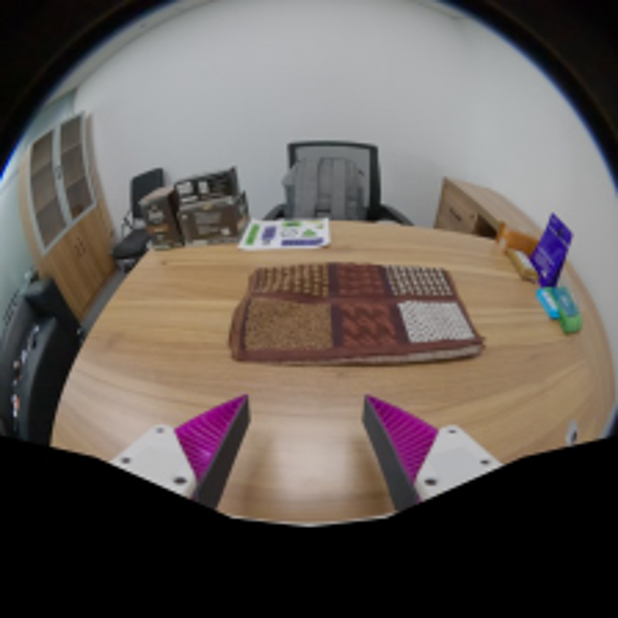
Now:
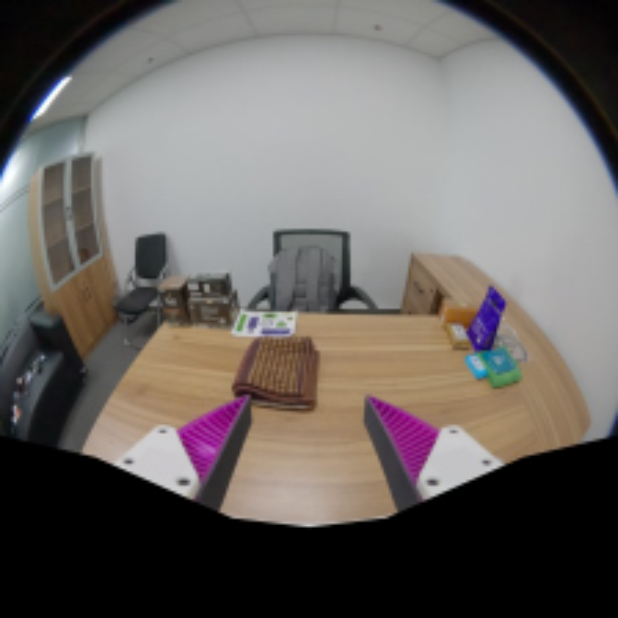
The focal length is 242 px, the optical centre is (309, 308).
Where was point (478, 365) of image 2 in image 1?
[550, 302]
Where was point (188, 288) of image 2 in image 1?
[179, 192]
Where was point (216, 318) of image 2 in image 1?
[217, 229]
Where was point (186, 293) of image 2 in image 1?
[176, 201]
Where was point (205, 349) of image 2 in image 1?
[202, 271]
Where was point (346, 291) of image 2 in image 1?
[376, 210]
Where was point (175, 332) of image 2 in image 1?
[162, 256]
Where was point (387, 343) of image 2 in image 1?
[453, 261]
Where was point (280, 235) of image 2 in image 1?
[295, 148]
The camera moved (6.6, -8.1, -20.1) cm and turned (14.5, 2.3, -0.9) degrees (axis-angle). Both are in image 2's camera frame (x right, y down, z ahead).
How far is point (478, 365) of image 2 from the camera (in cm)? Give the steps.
Same point in image 1: (550, 302)
Lens distortion: too large to triangulate
Depth by eye ≈ 54.1 cm
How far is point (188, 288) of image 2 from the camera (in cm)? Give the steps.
Same point in image 1: (179, 192)
Lens distortion: too large to triangulate
Depth by eye ≈ 65.4 cm
